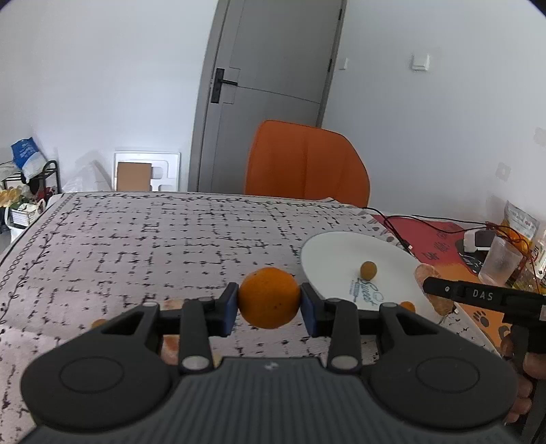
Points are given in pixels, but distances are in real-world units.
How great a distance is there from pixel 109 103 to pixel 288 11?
4.358 feet

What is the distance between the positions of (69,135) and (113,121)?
366mm

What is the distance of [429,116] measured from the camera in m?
0.86

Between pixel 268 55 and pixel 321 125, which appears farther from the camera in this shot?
pixel 321 125

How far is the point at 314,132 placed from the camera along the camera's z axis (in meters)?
0.85

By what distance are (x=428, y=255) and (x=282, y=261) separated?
346 mm

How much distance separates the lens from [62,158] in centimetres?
127.5

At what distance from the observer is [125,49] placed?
1099 millimetres

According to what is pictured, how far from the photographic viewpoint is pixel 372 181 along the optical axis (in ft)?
4.14

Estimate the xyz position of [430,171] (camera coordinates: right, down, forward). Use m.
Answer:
(0.665, -0.238, 0.894)

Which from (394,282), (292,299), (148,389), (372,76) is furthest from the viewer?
(372,76)

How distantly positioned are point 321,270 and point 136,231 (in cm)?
26.9

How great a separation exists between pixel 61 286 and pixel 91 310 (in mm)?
57

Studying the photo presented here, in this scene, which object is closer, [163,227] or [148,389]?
[148,389]

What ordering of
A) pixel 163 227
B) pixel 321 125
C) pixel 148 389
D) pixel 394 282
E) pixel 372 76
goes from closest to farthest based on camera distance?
pixel 148 389
pixel 394 282
pixel 163 227
pixel 372 76
pixel 321 125

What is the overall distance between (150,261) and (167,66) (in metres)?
1.51

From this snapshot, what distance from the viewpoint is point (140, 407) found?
0.04 metres

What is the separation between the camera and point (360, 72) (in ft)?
4.15

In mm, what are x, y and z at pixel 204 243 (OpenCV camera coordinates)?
(-92, 21, 343)

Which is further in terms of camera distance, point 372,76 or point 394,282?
point 372,76

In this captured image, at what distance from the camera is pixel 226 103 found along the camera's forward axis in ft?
4.84

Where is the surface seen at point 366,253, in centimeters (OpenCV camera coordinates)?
(14.7, 3.9, 37.1)

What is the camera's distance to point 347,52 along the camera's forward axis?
4.431 ft
